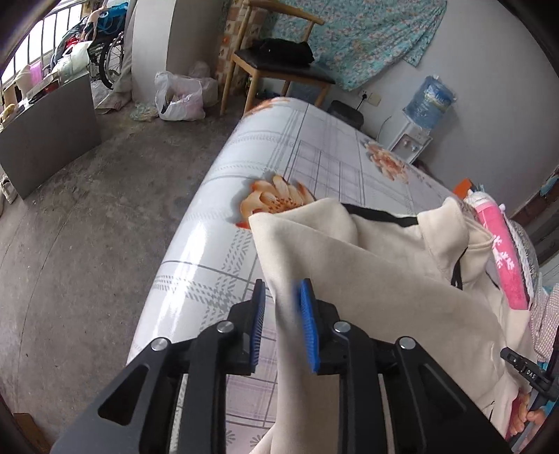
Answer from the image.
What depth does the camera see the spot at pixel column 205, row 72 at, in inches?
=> Around 38.8 inches.
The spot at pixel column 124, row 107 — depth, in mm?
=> Its depth is about 887 millimetres.
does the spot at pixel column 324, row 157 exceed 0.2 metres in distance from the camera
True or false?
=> true
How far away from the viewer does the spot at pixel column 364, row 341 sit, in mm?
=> Looks like 65 millimetres.
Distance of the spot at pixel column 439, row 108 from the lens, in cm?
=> It's 93.8 centimetres away.
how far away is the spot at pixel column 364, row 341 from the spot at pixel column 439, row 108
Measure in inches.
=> roughly 63.6 inches
